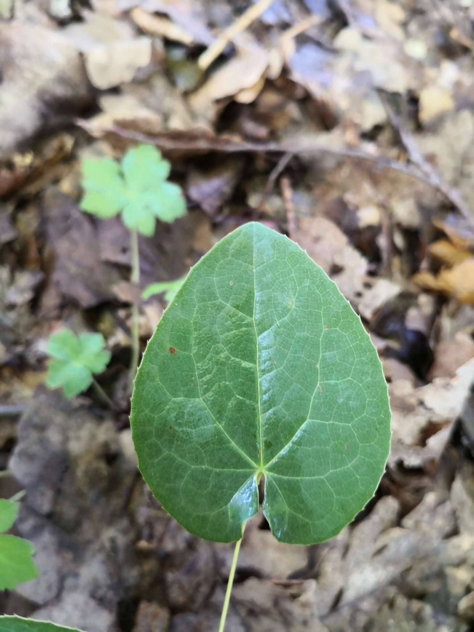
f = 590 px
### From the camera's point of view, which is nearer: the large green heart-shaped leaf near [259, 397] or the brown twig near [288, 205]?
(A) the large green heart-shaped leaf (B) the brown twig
(A)

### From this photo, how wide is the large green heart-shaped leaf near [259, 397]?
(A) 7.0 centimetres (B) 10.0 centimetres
(A)

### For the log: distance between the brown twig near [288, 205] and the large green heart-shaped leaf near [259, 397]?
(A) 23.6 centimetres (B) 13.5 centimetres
(B)

